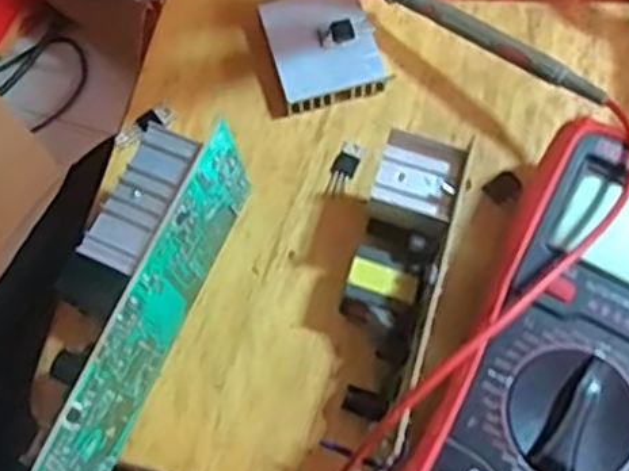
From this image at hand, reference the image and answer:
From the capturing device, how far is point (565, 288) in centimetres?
31.3

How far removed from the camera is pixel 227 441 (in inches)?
13.62

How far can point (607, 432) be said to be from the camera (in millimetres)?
304

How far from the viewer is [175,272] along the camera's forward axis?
1.073ft

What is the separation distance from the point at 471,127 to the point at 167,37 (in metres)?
0.151

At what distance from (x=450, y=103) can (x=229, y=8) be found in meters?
0.117

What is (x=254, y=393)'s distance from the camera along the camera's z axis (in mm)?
351

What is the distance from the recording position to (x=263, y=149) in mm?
381

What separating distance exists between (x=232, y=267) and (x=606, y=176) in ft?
0.518

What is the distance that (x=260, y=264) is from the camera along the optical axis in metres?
0.367

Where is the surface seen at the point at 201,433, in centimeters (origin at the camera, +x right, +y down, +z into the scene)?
(-4.5, 7.7, 34.7)

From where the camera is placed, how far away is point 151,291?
0.308 m

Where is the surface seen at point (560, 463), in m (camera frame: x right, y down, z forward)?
(0.083, 0.076, 0.300)

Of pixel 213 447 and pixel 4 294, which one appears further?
pixel 4 294

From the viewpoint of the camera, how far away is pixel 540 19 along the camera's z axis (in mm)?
397

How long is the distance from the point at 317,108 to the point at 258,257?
0.246 feet

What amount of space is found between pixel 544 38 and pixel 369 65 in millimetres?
90

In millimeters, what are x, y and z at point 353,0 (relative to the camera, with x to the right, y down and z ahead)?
(18, -111, 384)

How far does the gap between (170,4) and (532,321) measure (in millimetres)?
225
